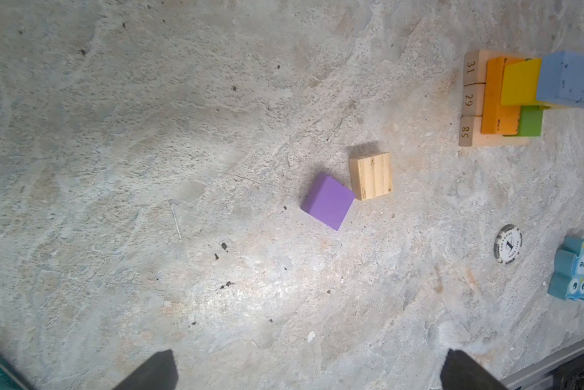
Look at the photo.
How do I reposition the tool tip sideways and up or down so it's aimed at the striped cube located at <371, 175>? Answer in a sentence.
It needs 0.050 m to the right and 0.002 m up.

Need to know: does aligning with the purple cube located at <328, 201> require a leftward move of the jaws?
No

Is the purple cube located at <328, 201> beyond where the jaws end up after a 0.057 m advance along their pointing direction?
Yes

